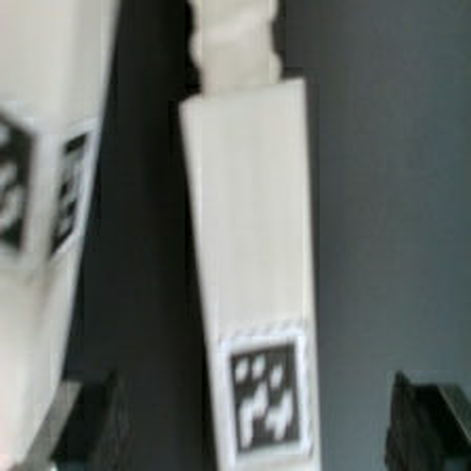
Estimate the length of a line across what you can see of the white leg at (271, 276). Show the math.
Physical size ≈ 3.3 cm
Opposite edges: (200, 279), (311, 275)
Apparent size = √((311 − 200)² + (279 − 275)²) = 111 px
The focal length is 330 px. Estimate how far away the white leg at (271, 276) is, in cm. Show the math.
Depth = focal length × physical size ÷ apparent size = 330 × 3.3 ÷ 111 = 9.8 cm
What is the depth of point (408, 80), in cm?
12.7
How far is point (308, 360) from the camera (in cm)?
10.1
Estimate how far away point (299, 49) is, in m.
0.12
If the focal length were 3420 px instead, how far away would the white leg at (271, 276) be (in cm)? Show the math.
Depth = focal length × physical size ÷ apparent size = 3420 × 3.3 ÷ 111 = 101.7 cm
